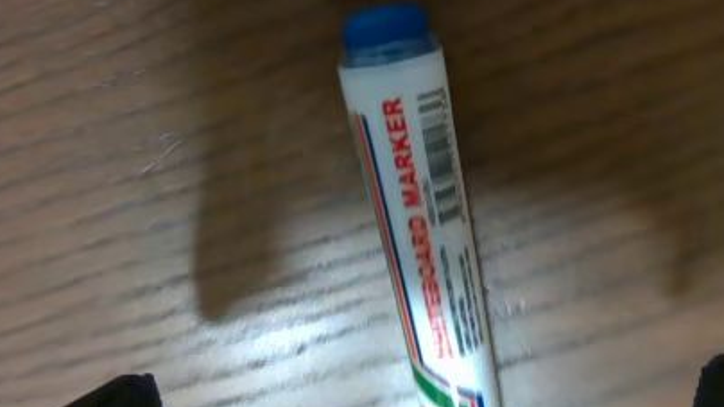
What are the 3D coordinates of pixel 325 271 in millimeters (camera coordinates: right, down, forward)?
(-7, 13, 111)

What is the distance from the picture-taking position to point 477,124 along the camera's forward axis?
9.9 cm

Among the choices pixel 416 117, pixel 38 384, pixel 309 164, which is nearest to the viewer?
pixel 416 117

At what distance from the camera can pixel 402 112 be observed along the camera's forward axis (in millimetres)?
83

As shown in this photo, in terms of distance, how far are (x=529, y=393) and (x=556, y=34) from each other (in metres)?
0.070

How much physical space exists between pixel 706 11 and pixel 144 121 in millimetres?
96

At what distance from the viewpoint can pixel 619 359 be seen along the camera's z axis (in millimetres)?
111

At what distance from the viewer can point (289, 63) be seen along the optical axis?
99 mm

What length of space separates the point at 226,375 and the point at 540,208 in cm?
7.1

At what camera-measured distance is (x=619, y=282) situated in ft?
0.347

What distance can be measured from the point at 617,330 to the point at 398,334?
1.68 inches

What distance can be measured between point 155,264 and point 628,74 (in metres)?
0.092

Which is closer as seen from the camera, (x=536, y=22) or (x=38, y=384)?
(x=536, y=22)

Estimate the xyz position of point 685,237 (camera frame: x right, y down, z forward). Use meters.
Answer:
(0.059, 0.006, 0.101)

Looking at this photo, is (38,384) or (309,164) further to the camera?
(38,384)

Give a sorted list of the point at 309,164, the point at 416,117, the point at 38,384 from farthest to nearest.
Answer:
the point at 38,384
the point at 309,164
the point at 416,117

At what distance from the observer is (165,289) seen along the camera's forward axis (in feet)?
0.379

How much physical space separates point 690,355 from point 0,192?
13.5 centimetres

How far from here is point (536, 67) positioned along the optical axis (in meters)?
0.094

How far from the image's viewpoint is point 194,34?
9.9 cm

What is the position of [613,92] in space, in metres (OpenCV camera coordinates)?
(0.042, -0.019, 0.094)

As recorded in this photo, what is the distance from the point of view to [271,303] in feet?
0.376

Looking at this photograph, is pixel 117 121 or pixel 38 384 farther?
pixel 38 384
